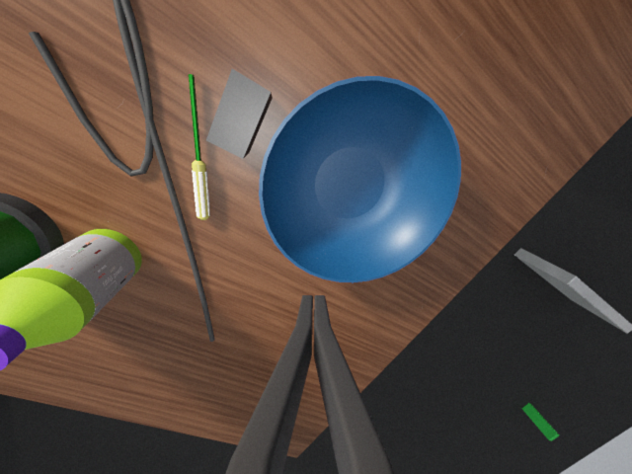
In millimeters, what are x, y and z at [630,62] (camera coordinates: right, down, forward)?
(337, -187, 269)

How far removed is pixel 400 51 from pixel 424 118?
71mm

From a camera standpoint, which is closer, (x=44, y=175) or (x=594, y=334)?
(x=44, y=175)

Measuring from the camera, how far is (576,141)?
0.978 feet

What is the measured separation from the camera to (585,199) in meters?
1.376

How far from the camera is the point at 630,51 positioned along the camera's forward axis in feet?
0.869

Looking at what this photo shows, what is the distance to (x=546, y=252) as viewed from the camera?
4.896 feet

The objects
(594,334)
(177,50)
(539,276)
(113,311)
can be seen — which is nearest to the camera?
(177,50)

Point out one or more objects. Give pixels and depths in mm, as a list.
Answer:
- screwdriver [197, 162]: 244 mm
- bowl [359, 179]: 278 mm
- bottle [63, 290]: 191 mm
- block [239, 115]: 200 mm

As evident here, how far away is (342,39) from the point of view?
0.228m

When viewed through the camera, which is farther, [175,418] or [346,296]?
[175,418]

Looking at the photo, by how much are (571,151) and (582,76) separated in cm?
8.0

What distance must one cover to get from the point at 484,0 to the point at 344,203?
0.224 m

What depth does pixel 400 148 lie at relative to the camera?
0.861 ft

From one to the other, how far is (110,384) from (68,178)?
293mm

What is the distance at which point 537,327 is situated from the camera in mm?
1760

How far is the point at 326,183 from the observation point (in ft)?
0.903

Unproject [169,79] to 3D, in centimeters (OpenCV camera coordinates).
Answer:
(-13.1, -14.0, 22.3)
